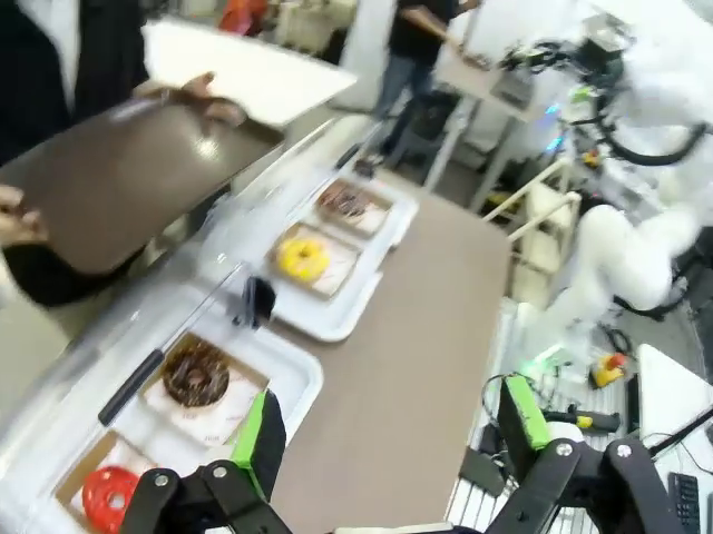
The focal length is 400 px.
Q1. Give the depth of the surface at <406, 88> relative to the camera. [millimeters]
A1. 2213 mm

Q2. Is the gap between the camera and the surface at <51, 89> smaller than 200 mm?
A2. no

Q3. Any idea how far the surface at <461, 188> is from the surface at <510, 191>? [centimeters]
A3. 34.1 cm

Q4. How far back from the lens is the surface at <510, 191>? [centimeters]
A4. 254.2 cm

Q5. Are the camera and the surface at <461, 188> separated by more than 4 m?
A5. no

